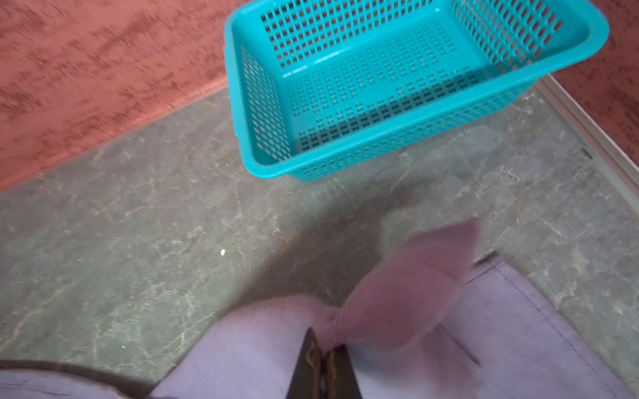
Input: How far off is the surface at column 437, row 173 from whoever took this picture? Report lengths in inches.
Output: 12.7 inches
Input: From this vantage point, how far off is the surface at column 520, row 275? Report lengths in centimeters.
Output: 26.5 centimeters
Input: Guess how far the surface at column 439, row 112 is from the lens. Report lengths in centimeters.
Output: 23.5 centimeters
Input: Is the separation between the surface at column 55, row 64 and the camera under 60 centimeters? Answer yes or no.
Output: Yes
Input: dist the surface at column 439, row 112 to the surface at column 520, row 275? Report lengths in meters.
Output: 0.176 meters
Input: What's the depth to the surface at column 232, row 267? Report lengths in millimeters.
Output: 348 millimeters
